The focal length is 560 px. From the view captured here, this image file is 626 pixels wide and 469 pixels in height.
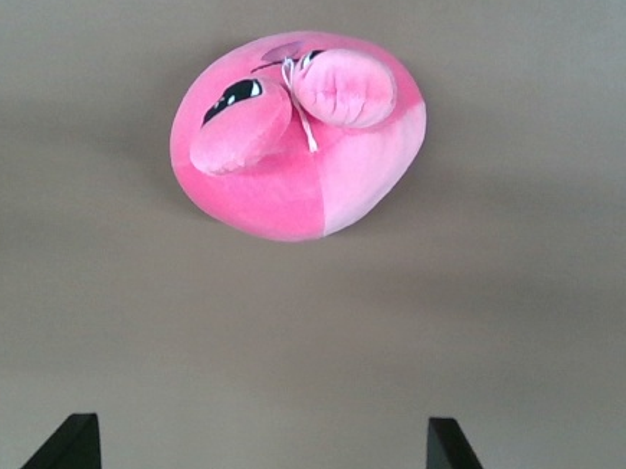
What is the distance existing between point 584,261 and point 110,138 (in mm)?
441

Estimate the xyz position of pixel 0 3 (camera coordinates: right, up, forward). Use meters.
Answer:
(-0.246, 0.182, 0.431)

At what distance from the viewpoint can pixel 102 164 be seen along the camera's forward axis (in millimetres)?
477

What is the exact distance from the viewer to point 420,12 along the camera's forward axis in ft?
1.45

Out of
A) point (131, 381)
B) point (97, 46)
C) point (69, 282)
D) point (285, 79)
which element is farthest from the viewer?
point (131, 381)

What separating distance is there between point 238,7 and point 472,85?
20.1cm

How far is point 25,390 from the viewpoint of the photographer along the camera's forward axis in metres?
0.56

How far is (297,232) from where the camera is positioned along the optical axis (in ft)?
1.21

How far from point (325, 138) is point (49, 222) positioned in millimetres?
304

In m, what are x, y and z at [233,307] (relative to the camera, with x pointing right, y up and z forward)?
(-0.075, -0.069, 0.528)

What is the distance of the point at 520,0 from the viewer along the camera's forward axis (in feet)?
1.44

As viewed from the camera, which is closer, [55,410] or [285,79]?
[285,79]

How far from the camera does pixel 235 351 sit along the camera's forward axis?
0.55 metres

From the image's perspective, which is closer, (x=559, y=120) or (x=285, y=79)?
(x=285, y=79)

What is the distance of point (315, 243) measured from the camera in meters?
0.51

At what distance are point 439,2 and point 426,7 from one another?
0.01 m

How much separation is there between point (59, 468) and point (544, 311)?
0.50 metres

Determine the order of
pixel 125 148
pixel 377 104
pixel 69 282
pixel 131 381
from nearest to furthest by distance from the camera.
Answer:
pixel 377 104 → pixel 125 148 → pixel 69 282 → pixel 131 381

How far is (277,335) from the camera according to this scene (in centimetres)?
54.0

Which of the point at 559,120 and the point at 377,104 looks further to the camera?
the point at 559,120

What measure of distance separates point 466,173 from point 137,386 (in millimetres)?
379

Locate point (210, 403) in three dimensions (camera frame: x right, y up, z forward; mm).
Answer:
(-104, -172, 566)

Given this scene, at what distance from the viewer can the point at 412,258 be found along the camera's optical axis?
1.687ft
